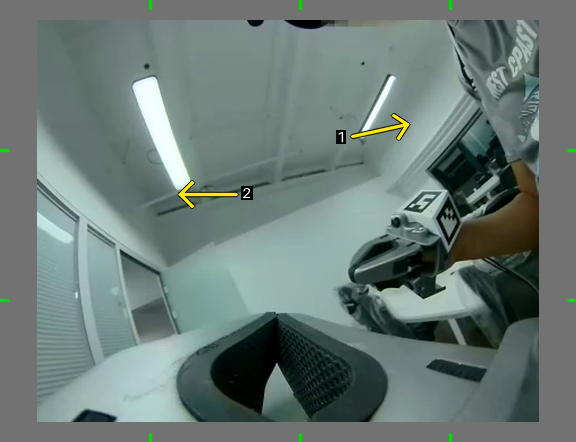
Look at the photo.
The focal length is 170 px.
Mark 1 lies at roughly 3.28 m from the camera.
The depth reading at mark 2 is 3.07 m.
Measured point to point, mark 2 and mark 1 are 5.19 m apart.
